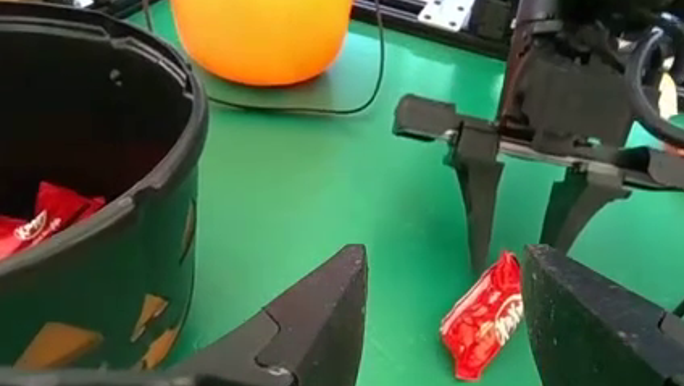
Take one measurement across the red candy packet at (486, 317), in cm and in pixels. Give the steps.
True size ≈ 3.4 cm
Endpoints: (461, 298), (510, 335)
Apparent size = √((510 - 461)² + (335 - 298)²) = 61 px
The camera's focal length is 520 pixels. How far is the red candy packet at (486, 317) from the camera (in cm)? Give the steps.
Depth = focal length · true size / apparent size = 520 · 3.4 / 61 = 29.0 cm
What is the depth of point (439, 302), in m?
0.316
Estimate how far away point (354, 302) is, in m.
0.087
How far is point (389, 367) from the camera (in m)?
0.278
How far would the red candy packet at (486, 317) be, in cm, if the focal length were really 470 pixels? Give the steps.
Depth = focal length · true size / apparent size = 470 · 3.4 / 61 = 26.2 cm
